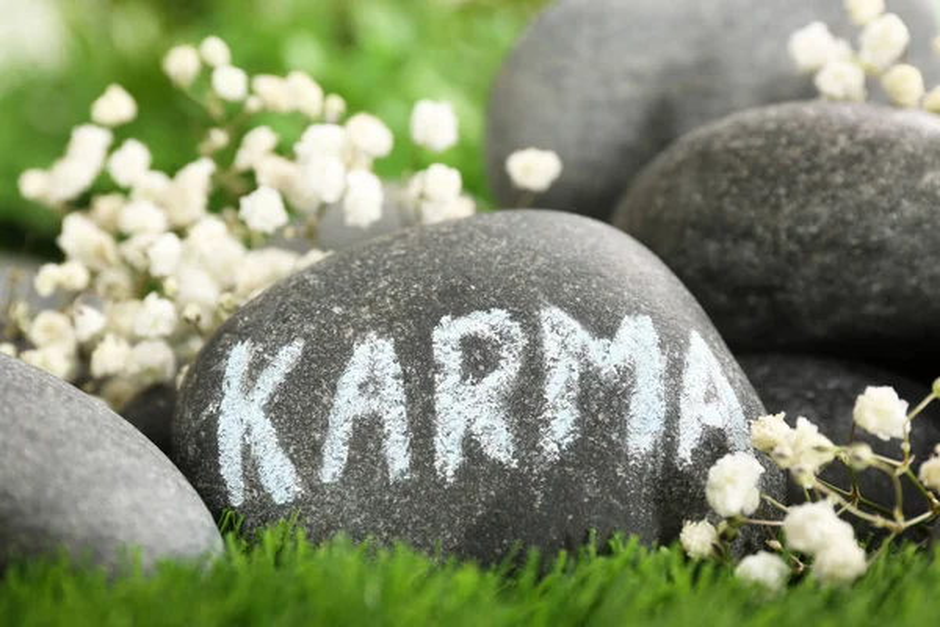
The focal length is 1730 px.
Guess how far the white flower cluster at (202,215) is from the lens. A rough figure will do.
30 cm.

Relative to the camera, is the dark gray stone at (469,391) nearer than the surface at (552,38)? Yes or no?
Yes.

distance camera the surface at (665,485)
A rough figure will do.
23 cm.

